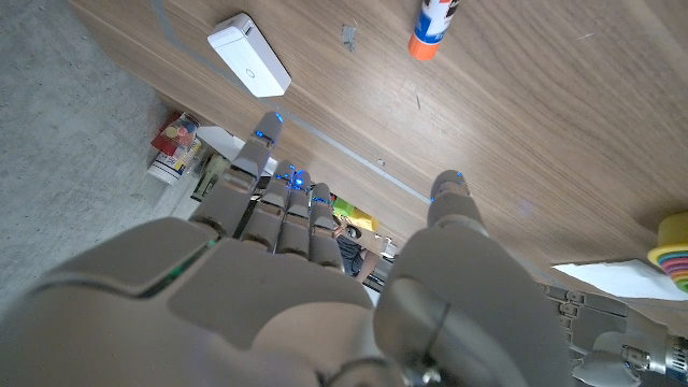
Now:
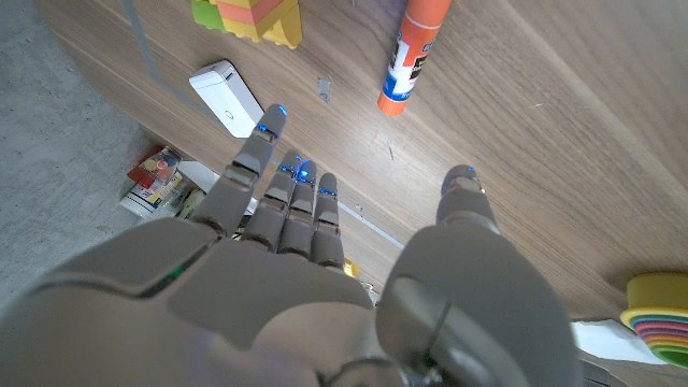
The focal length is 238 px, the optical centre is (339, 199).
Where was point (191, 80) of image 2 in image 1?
[210, 38]
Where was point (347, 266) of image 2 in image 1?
[367, 221]
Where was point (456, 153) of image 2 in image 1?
[489, 97]
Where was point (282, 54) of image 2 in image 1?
[303, 1]
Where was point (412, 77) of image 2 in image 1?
[448, 15]
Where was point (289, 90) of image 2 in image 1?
[311, 41]
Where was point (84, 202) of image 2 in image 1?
[117, 172]
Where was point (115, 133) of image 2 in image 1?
[134, 102]
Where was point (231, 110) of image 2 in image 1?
[252, 67]
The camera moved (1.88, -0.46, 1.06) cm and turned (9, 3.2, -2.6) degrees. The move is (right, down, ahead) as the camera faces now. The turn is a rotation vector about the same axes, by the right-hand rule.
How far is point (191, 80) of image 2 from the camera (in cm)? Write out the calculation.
Same point in image 1: (210, 38)
Lens distortion: small, but non-square pixels can throw off triangulation
Depth ≈ 32.3 cm
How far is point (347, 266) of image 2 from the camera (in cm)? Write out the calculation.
Same point in image 1: (367, 221)
Lens distortion: small
Without the rotation = (367, 221) rotated by (-9, -3.2, 2.6) degrees = (352, 260)
Shift in y = 260 - 266 = -6 px, too small to triangulate
Depth ≈ 82.0 cm
